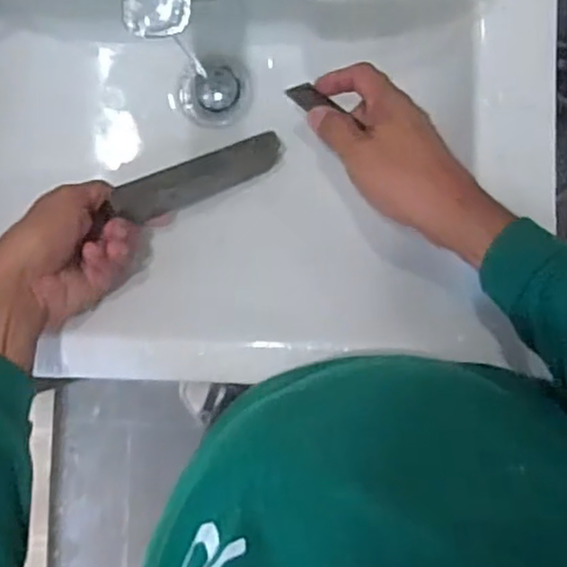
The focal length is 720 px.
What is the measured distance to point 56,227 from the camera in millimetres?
517

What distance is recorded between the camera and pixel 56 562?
1.43 m

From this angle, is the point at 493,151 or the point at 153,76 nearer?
the point at 493,151

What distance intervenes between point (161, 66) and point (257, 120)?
0.10 metres

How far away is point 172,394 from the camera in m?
1.40

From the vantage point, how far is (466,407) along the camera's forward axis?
0.40m

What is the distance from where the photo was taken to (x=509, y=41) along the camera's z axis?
0.52 m

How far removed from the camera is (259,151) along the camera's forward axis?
0.59 metres

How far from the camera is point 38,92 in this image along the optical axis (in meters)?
0.63

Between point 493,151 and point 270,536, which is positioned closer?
point 270,536

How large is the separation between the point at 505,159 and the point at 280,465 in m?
0.30

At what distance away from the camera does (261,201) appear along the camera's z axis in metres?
0.62

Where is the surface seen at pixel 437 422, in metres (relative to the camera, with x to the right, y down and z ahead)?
(0.078, 0.069, 0.379)

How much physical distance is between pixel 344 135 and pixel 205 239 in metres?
0.16

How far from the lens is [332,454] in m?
0.35

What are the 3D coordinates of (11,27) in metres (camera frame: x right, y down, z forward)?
(-0.234, -0.219, 0.594)

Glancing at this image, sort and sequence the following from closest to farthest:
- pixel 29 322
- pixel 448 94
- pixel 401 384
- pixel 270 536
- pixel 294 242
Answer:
pixel 270 536 → pixel 401 384 → pixel 29 322 → pixel 448 94 → pixel 294 242

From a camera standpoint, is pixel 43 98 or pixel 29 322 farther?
pixel 43 98

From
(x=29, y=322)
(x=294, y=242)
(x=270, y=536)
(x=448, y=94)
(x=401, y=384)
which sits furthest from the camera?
(x=294, y=242)

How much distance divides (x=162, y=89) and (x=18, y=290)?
9.74 inches

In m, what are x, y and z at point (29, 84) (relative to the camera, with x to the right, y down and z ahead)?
(-0.226, -0.177, 0.621)

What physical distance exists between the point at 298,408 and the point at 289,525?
75 millimetres
